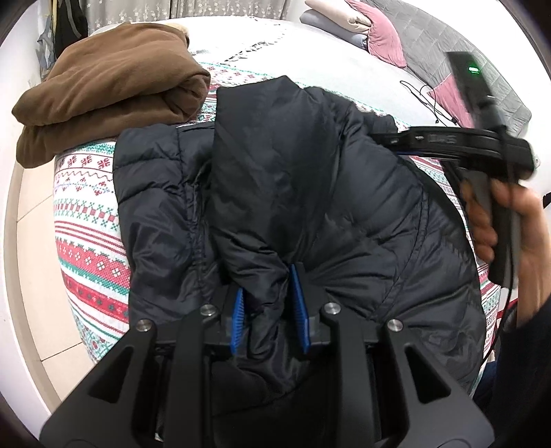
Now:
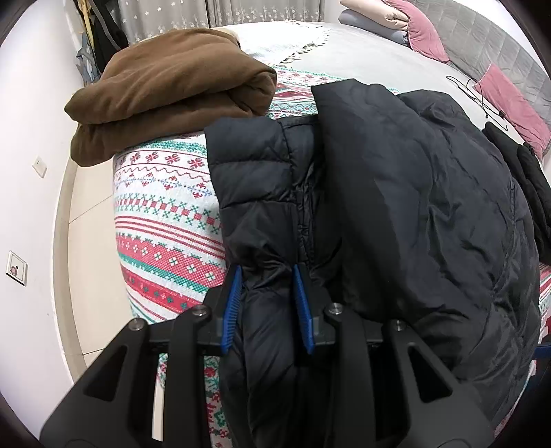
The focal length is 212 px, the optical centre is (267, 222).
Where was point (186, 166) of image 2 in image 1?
hidden
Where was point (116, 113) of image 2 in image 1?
[57, 115]
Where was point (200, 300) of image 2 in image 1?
[125, 302]
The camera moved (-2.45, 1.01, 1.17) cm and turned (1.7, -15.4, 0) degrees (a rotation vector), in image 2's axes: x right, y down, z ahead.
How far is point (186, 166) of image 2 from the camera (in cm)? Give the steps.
Same point in image 1: hidden, so can't triangulate
Depth ≈ 20.8 cm
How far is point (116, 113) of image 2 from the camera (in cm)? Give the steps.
Same point in image 1: (57, 115)
Lens distortion: too large to triangulate
Depth ≈ 18.7 cm
